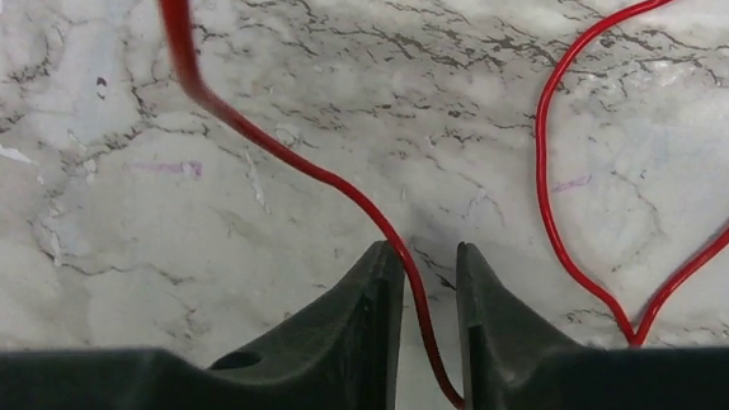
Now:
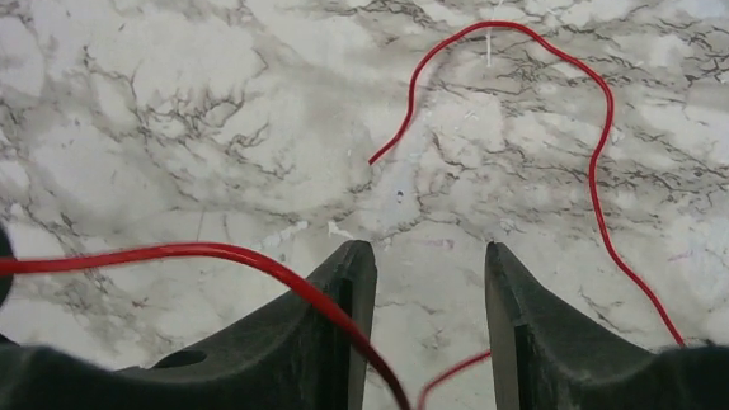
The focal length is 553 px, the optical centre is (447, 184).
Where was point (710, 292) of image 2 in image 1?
[616, 241]
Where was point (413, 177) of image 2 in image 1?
[120, 51]
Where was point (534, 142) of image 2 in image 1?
out of view
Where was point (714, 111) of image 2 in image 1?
out of view
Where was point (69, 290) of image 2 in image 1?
out of view
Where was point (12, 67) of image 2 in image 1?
out of view
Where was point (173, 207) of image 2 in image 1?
out of view
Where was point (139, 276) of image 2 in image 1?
out of view
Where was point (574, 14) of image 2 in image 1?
out of view
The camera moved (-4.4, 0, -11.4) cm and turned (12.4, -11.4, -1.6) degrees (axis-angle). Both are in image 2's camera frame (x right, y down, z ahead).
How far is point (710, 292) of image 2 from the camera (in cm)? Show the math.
In image 1: (616, 241)
Lens distortion: small
With the camera's turn undone = (616, 241) rotated by (-12.4, 11.4, 1.6) degrees = (755, 385)
Disparity in y = 385 − 292 = 93 px
Pixels from centre = 385 − 184 = 201 px
Depth = (focal length × move down − pixels from centre × move ahead) / disparity = (553 × 0 − 201 × (-11.4)) / 93 = (0 − (-2291.4)) / 93 = 2291.4 / 93 = 24.6 cm
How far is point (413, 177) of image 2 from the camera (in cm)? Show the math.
In image 1: (120, 51)
Lens distortion: small
With the camera's turn undone = (120, 51) rotated by (-12.4, 11.4, 1.6) degrees = (263, 173)
Disparity in x = 263 − 413 = -150 px
Pixels from centre = 263 − 447 = -184 px
Depth = (focal length × move right − pixels from centre × move ahead) / disparity = (553 × (-4.4) − (-184) × (-11.4)) / (-150) = (-2433.2 − 2097.6) / (-150) = -4530.8 / (-150) = 30.2 cm
